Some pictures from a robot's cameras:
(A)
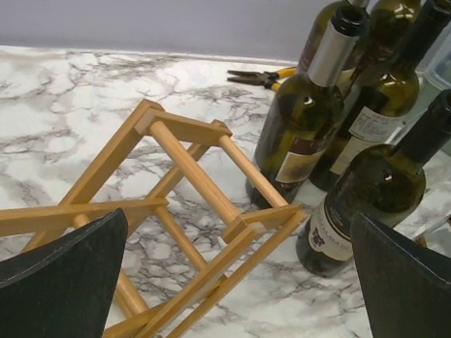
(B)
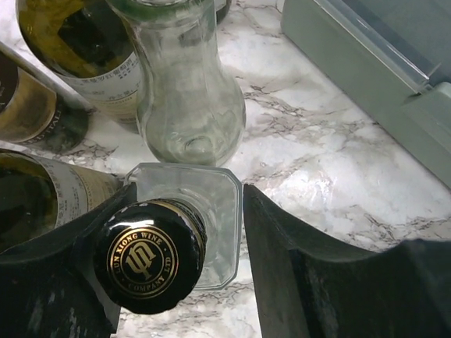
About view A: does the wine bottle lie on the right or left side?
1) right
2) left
1)
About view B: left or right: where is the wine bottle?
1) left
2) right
1)
